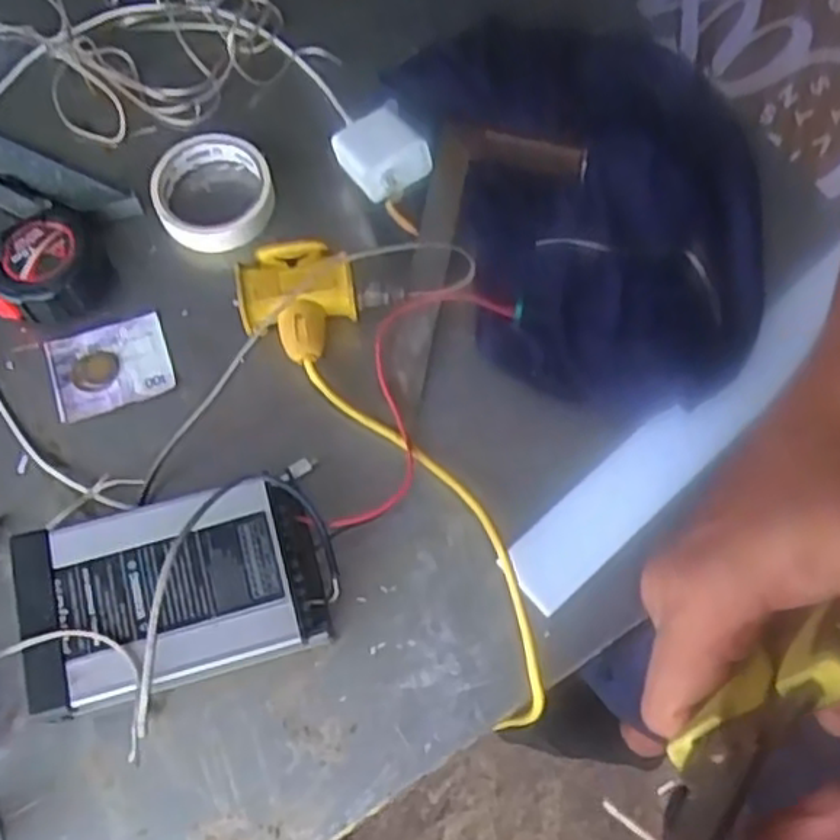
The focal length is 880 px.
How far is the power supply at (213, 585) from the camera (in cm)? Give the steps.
Endpoints: (20, 638), (324, 569)
Physical size ≈ 19.6 cm
Size in the image = sqrt((324 - 20)^2 + (638 - 569)^2) = 312 px
Depth = focal length * physical size / size in the image = 880 * 19.6 / 312 = 55.3 cm
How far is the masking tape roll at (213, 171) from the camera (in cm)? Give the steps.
Endpoints: (148, 191), (274, 191)
Physical size ≈ 9.7 cm
Size in the image = 274 - 148 = 126 px
Depth = focal length * physical size / size in the image = 880 * 9.7 / 126 = 67.7 cm
